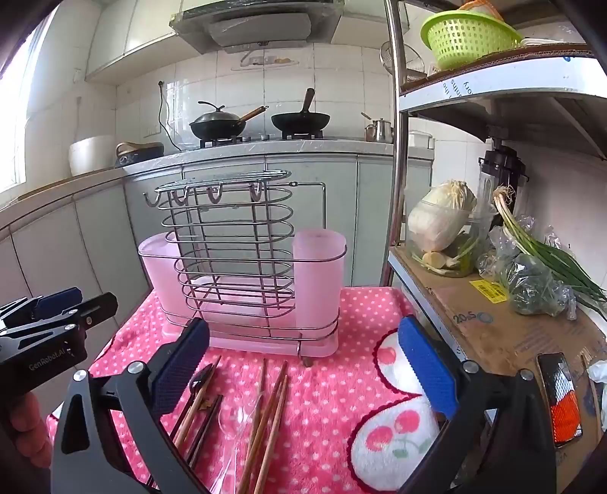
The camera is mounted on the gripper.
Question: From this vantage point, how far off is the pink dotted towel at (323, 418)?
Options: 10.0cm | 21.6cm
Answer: 21.6cm

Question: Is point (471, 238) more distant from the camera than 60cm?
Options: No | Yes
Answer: No

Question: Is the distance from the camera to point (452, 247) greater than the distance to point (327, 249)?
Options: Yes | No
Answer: Yes

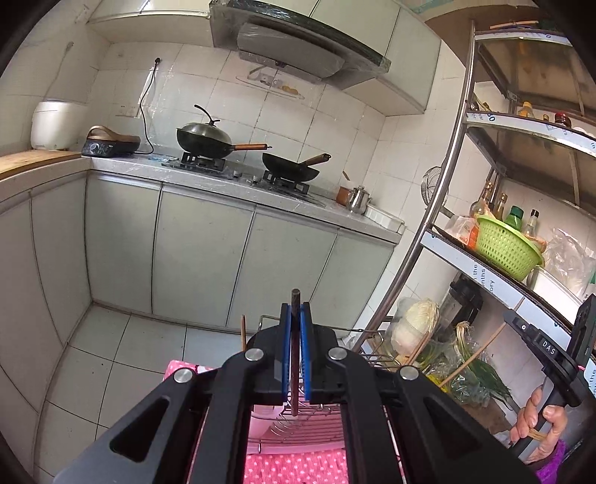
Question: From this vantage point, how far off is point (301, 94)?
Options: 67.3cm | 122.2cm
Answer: 122.2cm

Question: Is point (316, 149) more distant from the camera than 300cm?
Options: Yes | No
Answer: No

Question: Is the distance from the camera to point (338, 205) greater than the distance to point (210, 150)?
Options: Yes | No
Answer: Yes

